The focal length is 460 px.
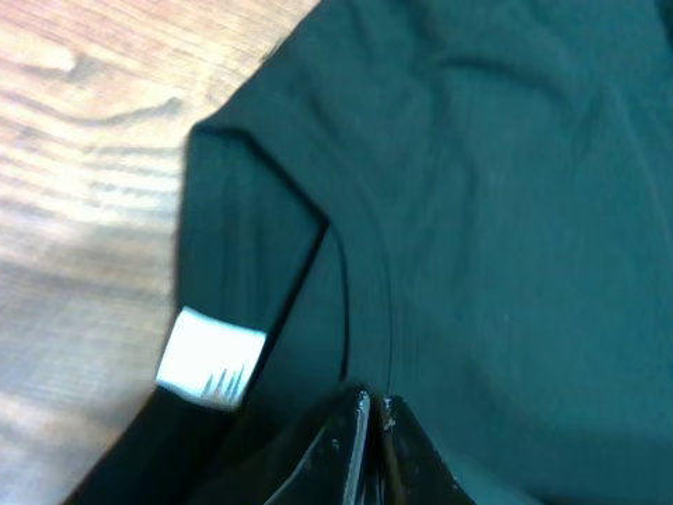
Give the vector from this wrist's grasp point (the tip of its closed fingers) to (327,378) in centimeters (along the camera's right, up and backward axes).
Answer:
(-1.1, -1.7, -9.1)

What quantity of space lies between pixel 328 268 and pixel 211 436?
0.258 ft

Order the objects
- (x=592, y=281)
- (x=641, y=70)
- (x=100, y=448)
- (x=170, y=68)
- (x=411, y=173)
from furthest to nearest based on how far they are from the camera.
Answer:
(x=641, y=70) → (x=592, y=281) → (x=411, y=173) → (x=170, y=68) → (x=100, y=448)

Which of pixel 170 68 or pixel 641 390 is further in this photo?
pixel 641 390

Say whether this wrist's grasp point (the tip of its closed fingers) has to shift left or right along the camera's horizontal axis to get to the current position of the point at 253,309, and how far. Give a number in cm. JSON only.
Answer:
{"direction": "left", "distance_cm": 4.0}

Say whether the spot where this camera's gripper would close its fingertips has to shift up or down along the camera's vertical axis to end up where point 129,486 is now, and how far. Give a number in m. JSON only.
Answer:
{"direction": "down", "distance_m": 0.046}

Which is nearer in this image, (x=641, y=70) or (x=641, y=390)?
(x=641, y=390)

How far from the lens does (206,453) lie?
6.62 inches

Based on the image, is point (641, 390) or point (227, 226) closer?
point (227, 226)

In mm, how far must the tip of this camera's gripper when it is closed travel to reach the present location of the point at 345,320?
99

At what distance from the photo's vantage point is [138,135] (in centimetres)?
18.6

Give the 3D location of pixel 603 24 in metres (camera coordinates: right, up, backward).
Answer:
(0.167, 0.143, -0.269)

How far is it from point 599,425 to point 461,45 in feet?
0.68

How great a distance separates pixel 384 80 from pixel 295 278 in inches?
4.21

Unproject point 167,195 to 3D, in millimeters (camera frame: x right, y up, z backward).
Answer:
(-66, 22, -185)

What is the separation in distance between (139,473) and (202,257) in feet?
0.26

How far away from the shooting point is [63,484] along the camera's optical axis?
0.16 metres

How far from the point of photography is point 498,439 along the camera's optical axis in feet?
0.66

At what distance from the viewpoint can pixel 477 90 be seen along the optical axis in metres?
0.23

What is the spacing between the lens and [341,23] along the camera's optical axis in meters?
0.22

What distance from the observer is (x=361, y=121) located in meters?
0.21

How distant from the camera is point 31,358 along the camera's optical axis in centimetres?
16.4

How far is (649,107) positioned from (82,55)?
12.24 inches

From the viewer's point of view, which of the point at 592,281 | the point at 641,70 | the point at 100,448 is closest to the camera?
the point at 100,448

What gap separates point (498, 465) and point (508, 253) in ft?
0.33

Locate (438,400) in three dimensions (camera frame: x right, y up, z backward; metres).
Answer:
(0.045, -0.065, -0.196)

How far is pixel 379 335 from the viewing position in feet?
0.64
